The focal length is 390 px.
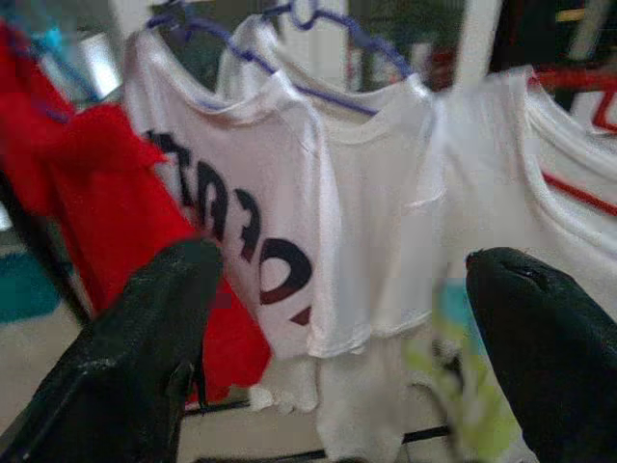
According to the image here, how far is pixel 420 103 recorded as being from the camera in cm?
36.2

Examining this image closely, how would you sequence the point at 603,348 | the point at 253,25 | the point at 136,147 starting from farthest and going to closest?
the point at 253,25 > the point at 136,147 > the point at 603,348

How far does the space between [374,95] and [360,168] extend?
0.079 meters

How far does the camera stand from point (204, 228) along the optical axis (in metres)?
0.544

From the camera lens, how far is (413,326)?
1.568ft

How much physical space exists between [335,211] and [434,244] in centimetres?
11.5

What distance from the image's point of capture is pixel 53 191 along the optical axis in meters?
0.461

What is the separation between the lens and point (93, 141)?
1.097ft

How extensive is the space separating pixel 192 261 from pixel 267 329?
432mm

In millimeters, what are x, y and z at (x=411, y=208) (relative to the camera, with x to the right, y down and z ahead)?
(106, -25, 414)

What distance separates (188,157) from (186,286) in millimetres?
447

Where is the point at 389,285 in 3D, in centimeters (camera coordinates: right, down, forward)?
(9.6, 6.4, 47.4)

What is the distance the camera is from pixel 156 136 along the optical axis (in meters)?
0.508

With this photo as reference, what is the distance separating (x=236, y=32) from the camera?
1.463ft

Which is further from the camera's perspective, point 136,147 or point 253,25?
point 253,25

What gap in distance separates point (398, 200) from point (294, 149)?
0.129 metres

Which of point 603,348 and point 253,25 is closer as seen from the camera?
point 603,348

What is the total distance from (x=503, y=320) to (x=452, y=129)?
1.006 ft

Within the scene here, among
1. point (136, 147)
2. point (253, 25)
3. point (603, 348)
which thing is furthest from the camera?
point (253, 25)

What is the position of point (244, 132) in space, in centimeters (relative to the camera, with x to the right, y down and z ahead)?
(-6.8, -10.2, 40.1)

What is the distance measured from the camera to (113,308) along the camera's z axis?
0.224 ft

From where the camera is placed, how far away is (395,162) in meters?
0.403
